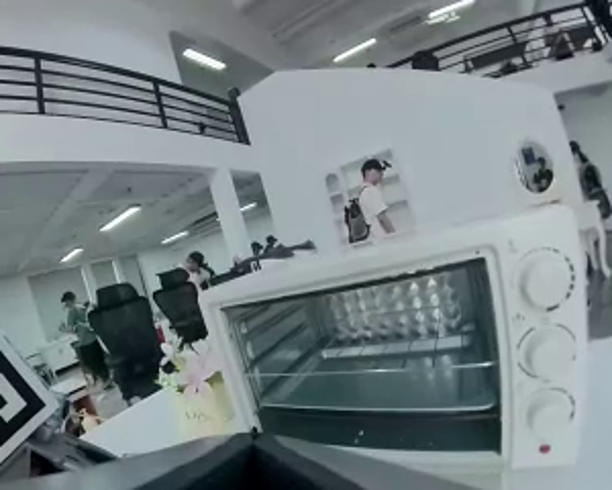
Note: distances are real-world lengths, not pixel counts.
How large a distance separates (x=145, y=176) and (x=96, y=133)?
1.48 metres

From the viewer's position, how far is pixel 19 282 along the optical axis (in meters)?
4.99

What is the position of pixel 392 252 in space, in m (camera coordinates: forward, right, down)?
(0.287, 0.080, 0.006)

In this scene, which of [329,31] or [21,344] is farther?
[329,31]

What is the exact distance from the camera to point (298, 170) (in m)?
4.40

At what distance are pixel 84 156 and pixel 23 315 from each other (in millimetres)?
5374

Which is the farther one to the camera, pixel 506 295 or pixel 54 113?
pixel 54 113

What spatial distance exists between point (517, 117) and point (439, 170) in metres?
1.10

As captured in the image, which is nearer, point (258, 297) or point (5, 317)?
point (258, 297)

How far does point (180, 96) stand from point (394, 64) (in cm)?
369.2

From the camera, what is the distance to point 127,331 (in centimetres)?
201.9

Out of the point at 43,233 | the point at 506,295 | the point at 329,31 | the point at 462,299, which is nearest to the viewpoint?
the point at 506,295

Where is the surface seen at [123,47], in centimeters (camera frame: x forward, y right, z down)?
(337.5, -229.6, -272.7)

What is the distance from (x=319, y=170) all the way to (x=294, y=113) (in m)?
0.93

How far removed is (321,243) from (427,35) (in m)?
6.50

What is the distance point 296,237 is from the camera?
453.7 cm

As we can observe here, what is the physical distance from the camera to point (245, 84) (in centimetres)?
697.3

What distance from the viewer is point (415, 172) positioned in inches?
146.95

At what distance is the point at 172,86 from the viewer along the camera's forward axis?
12.603 feet

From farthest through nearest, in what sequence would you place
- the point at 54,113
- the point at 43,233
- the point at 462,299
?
the point at 43,233 > the point at 54,113 > the point at 462,299

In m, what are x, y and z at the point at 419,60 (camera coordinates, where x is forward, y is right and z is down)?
(5.015, 2.011, -3.193)

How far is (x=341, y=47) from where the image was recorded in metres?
7.38

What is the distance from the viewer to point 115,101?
10.110 feet
